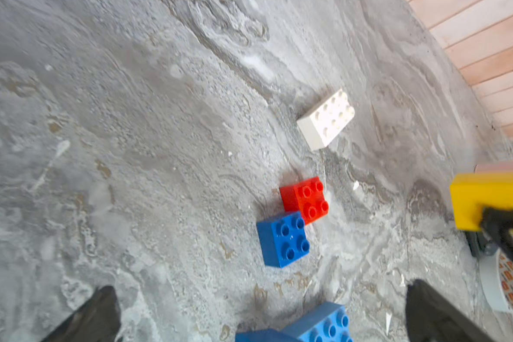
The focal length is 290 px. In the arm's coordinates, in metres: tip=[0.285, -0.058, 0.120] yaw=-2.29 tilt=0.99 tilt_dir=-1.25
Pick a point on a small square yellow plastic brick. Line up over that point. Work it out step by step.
Small square yellow plastic brick: pixel (484, 195)
Where the gripper would land: (155, 268)
Offset right in the image ≈ 0.176 m
Offset up in the image ≈ 0.039 m
Image right, in the arm's axes = (cos(yaw), sin(yaw)) = (cos(-2.29), sin(-2.29)) = (-0.659, -0.752)
Image up, in the arm's axes = (-sin(yaw), cos(yaw)) = (0.752, -0.659)
Move = offset right × image right + offset up × image up = 0.176 × (-0.659, -0.752) + 0.039 × (0.752, -0.659) = (-0.087, -0.158) m
New position = tip + move = (0.285, -0.058) + (-0.087, -0.158) = (0.198, -0.216) m
Distance to move = √((-0.087)² + (-0.158)²) = 0.180 m
Lined up before moving (within 0.02 m)? 0.180 ≥ 0.02, so no
